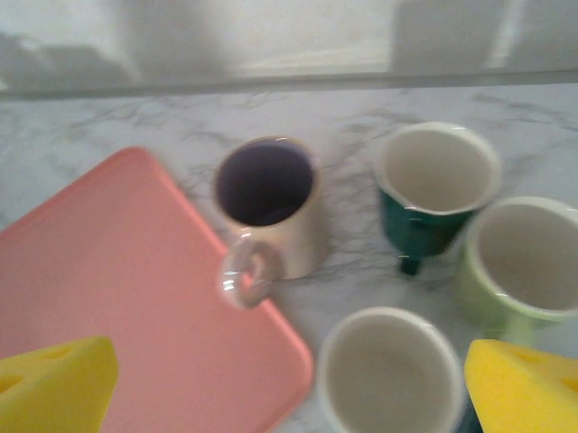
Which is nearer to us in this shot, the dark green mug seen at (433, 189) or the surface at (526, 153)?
the dark green mug seen at (433, 189)
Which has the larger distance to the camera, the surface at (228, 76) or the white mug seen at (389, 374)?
the surface at (228, 76)
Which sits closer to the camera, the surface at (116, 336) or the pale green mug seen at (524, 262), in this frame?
the pale green mug seen at (524, 262)
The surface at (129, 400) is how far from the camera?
31.9 centimeters
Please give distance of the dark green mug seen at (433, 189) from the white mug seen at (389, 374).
15.5 centimeters
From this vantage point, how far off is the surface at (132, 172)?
45.8 centimeters
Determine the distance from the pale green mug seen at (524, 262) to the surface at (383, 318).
13.7 centimeters
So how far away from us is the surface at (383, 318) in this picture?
23.0 centimeters
